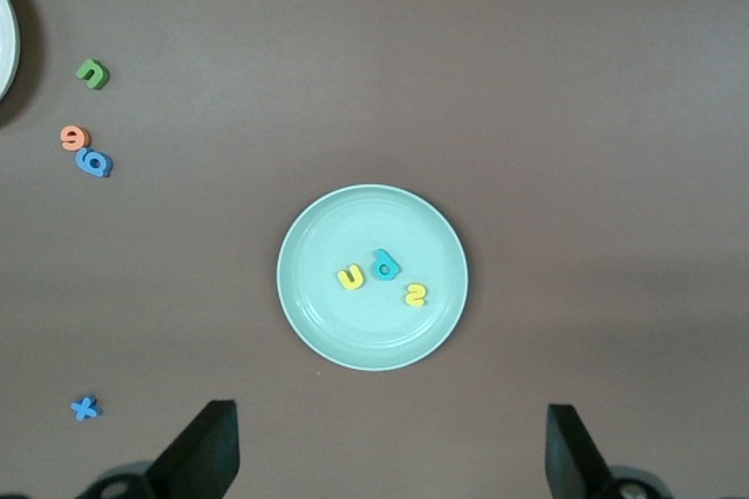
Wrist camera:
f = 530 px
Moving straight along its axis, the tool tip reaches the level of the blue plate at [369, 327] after 40.0 centimeters.
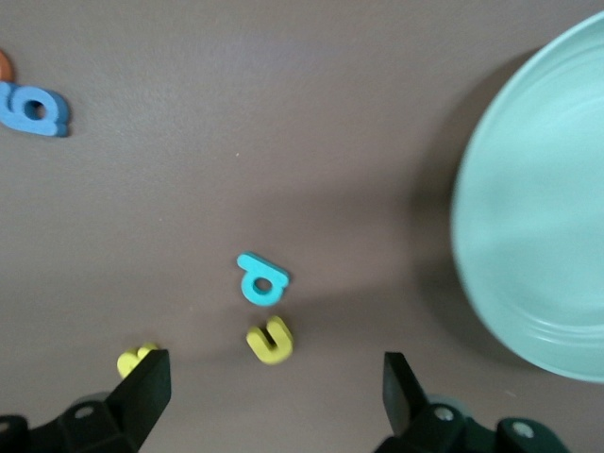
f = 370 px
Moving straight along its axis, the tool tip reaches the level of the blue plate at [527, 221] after 4.6 centimeters.
